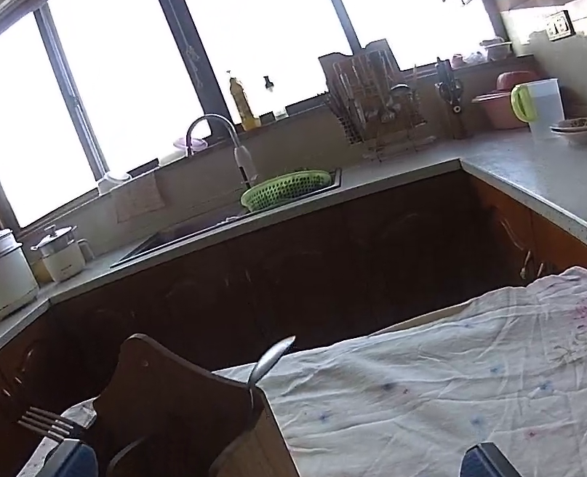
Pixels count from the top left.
(1) Which of the spot at (61,54) and the spot at (347,361) is at the greater distance from the camera?
Solution: the spot at (61,54)
(2) What's the distance between the spot at (348,380) and the spot at (454,467)? (Unit: meters)
Solution: 0.17 m
(3) is the spot at (454,467) behind the spot at (363,65) depth-wise
Yes or no?
Solution: no
(4) Let me know the depth of the spot at (413,74). (Unit: meters)
Solution: 1.51 m
(5) Estimate how far from the lens the spot at (348,380) is. (Unit: meters)
Solution: 0.44 m
(6) What's the depth to the spot at (279,32)? (Unit: meters)
Solution: 1.79 m
(7) Quick check: how far is the spot at (347,361) from the spot at (413,74)? (Unit: meters)
Solution: 1.33 m
